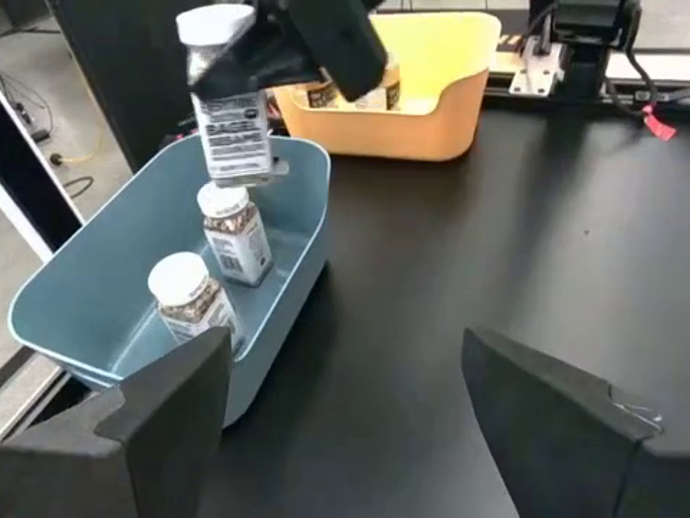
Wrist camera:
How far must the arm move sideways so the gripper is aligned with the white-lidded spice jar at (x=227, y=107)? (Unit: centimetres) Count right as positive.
-5.8
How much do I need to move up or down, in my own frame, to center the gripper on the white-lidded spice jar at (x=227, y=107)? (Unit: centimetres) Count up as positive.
4.8
